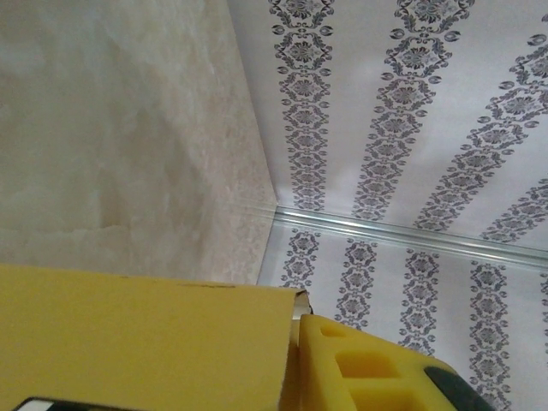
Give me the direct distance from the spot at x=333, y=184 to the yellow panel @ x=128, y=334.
63.1 cm
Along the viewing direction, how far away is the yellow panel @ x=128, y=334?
6.7 cm
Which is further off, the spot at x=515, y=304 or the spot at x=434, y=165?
the spot at x=515, y=304
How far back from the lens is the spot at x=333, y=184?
67.4 cm
